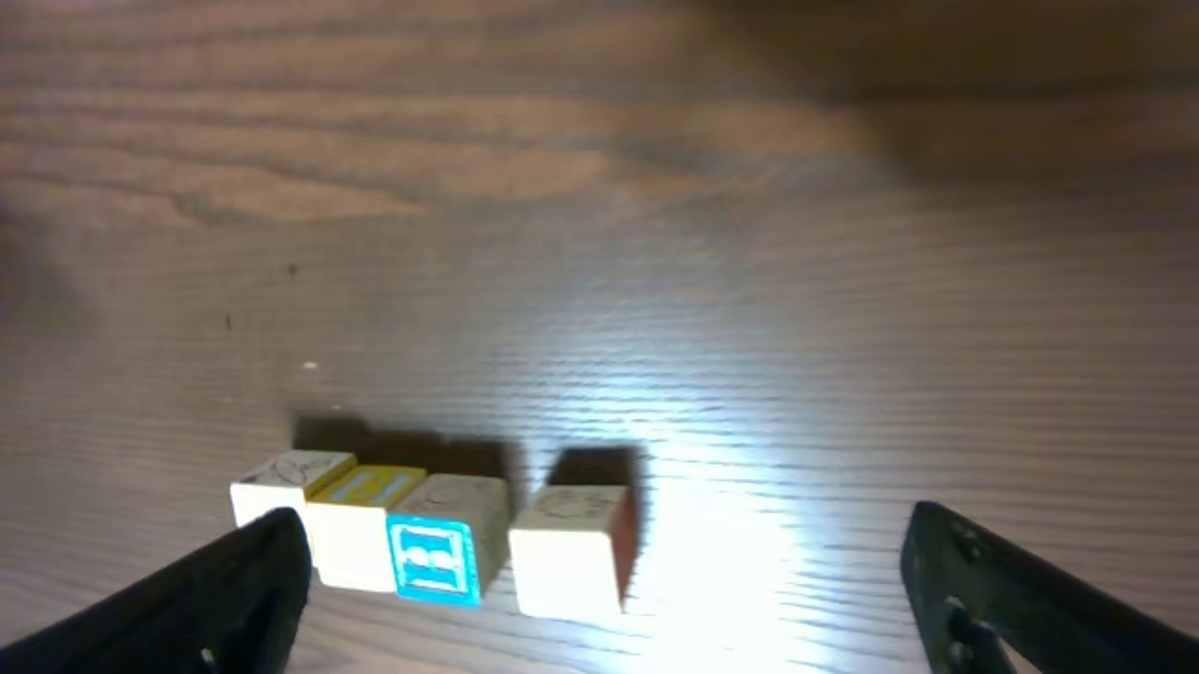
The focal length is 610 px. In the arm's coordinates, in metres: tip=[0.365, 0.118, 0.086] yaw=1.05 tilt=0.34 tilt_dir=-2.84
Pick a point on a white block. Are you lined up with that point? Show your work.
White block: at (572, 536)
Where the gripper would land: (674, 386)
Gap right in the image ≈ -0.025 m
Gap up in the image ≈ -0.039 m
Image right, in the arm's axes = (cos(yaw), sin(yaw)) = (cos(1.05), sin(1.05)) = (0.498, 0.867)
Image up, in the arm's axes = (-sin(yaw), cos(yaw)) = (-0.867, 0.498)
Move = gap right × image right + gap up × image up = -0.025 × (0.498, 0.867) + (-0.039) × (-0.867, 0.498) = (0.021, -0.041) m
Goal = tip + move = (0.365, 0.118) + (0.021, -0.041) = (0.386, 0.077) m
Length of the move = √(0.021² + (-0.041)²) = 0.046 m
Lined up (within 0.02 m)? 0.046 ≥ 0.02, so no
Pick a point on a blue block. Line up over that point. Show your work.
Blue block: at (435, 562)
Where the gripper would land: (674, 386)
Gap right in the image ≈ -0.069 m
Gap up in the image ≈ -0.056 m
Image right, in the arm's axes = (cos(yaw), sin(yaw)) = (cos(1.05), sin(1.05)) = (0.498, 0.867)
Image up, in the arm's axes = (-sin(yaw), cos(yaw)) = (-0.867, 0.498)
Move = gap right × image right + gap up × image up = -0.069 × (0.498, 0.867) + (-0.056) × (-0.867, 0.498) = (0.014, -0.088) m
Goal = tip + move = (0.365, 0.118) + (0.014, -0.088) = (0.379, 0.030) m
Length of the move = √(0.014² + (-0.088)²) = 0.089 m
Lined up before moving (within 0.02 m)? 0.089 ≥ 0.02, so no
